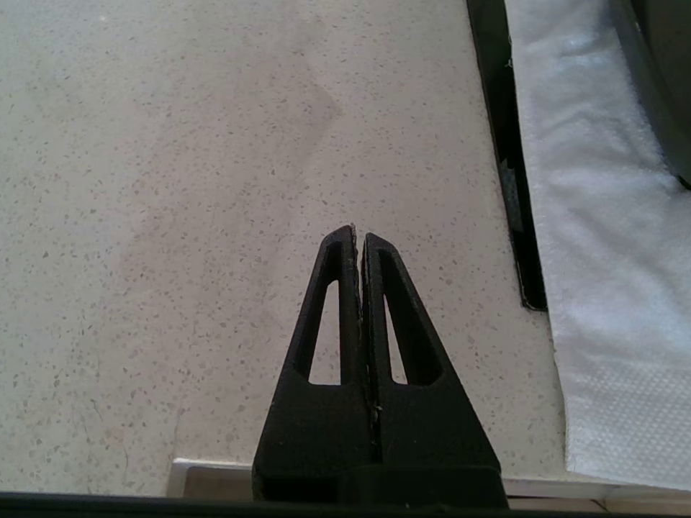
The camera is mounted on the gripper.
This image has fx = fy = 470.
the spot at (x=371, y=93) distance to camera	0.35 m
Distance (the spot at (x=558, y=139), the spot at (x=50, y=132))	0.35 m
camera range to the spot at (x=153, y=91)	0.33 m
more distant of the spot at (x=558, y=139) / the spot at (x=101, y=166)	the spot at (x=558, y=139)
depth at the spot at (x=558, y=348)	0.27 m
